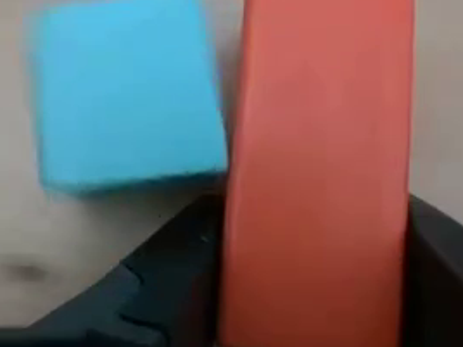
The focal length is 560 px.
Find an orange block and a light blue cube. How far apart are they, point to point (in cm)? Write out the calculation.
Orange block: pixel (318, 173), depth ~ 8.8 cm
Light blue cube: pixel (123, 61), depth ~ 8.5 cm
Difference in the image plane ~ 3.4 cm
Depth difference = 8.8 - 8.5 = 0.3 cm
Distance = sqrt(difference in the image plane**2 + depth difference**2) = sqrt(3.4**2 + 0.3**2) = 3.4 cm
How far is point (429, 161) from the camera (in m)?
0.121
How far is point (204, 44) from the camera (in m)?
0.087
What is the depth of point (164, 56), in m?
0.086
